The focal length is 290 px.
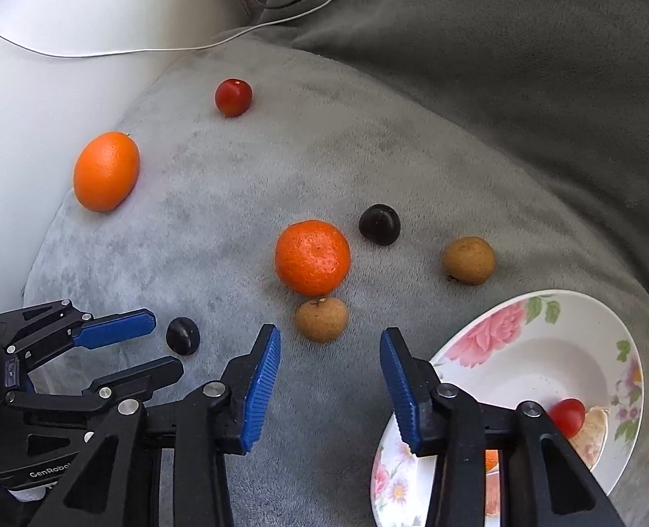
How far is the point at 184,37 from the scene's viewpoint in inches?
9.64

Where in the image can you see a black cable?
[297, 2]

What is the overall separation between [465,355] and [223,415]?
0.355ft

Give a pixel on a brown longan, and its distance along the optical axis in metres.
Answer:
[321, 319], 0.146 metres

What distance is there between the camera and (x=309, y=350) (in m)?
0.162

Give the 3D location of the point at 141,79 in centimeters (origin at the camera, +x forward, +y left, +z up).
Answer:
(24.8, 22.0, 21.9)

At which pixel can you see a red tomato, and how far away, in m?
(233, 96), 0.200 m

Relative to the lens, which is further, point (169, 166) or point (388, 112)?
point (169, 166)

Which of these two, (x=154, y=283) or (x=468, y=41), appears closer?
(x=468, y=41)

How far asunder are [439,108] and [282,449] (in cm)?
26.6

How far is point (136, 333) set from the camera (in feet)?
0.527

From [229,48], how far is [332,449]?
1.224ft

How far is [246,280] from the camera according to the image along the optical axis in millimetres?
182

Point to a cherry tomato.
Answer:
(569, 415)

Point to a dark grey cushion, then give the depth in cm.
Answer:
[493, 77], 14.5 cm

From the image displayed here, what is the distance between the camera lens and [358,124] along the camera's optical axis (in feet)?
0.622

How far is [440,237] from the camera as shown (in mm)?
163

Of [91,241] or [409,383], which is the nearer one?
[409,383]

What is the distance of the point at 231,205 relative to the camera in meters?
0.196

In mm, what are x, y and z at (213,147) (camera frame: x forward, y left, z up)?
(213, 90, 94)

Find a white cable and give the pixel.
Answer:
(86, 55)

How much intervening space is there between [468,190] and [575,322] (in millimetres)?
105

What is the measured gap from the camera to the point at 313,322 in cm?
14.7
